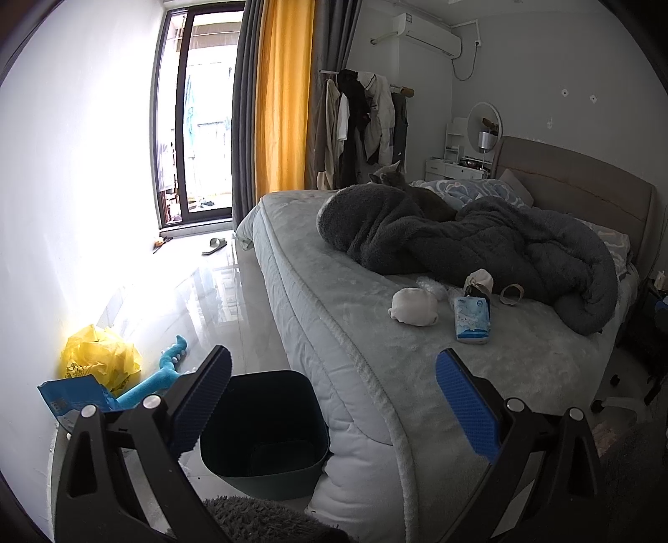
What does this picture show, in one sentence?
It shows a bedroom with a rumpled dark grey blanket on a large bed, a few small items on the mattress, yellow and grey curtains by a glass door, and two gripper jaws in the foreground.

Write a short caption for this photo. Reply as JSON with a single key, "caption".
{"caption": "A bedroom seen from a gripper camera, with an unmade bed and an open bin on the floor"}

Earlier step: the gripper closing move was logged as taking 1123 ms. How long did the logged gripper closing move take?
1123 ms

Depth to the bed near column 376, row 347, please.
33.9 cm

